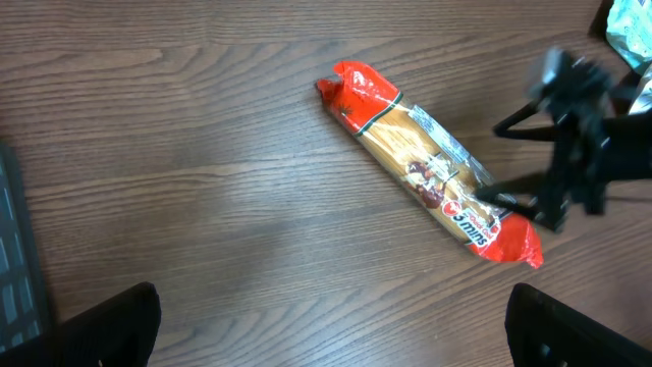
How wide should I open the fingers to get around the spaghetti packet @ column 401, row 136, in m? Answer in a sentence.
The spaghetti packet @ column 401, row 136 is approximately 0.078 m in width.
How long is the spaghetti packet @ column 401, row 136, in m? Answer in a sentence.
Taking its longest dimension, the spaghetti packet @ column 401, row 136 measures about 0.331 m.
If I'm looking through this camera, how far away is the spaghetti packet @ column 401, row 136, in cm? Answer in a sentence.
The z-distance from the camera to the spaghetti packet @ column 401, row 136 is 34.8 cm.
